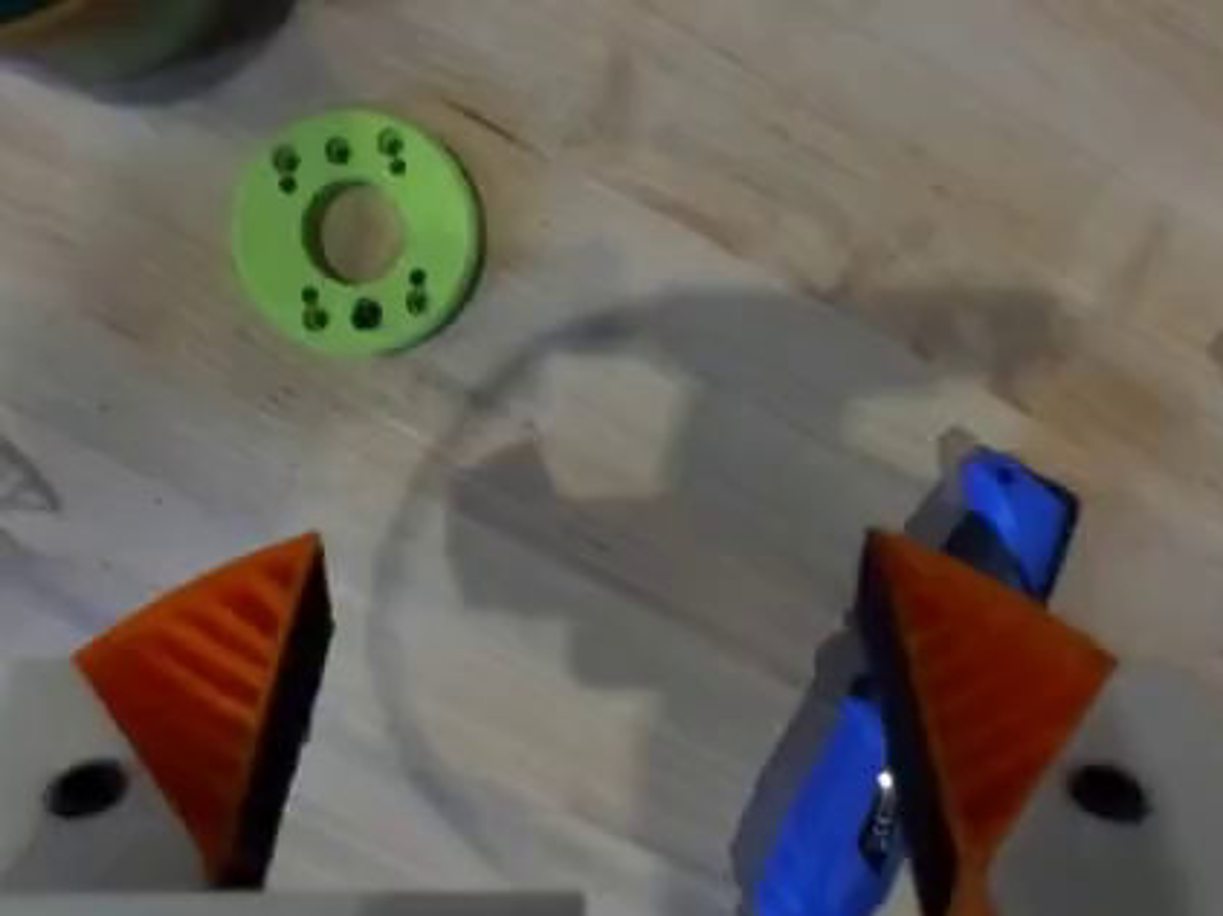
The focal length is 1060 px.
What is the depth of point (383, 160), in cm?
37.9
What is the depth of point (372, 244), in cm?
39.9
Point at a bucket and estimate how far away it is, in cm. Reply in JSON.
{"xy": [97, 42], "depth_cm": 32.8}
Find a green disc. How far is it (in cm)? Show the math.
Position in the image: (340, 149)
Opposite edges: (233, 233), (479, 233)
Size in the image = 479 - 233 = 246 px
True size ≈ 8.9 cm
Distance = focal length · true size / size in the image = 1060 · 8.9 / 246 = 38.3 cm
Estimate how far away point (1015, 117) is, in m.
0.395
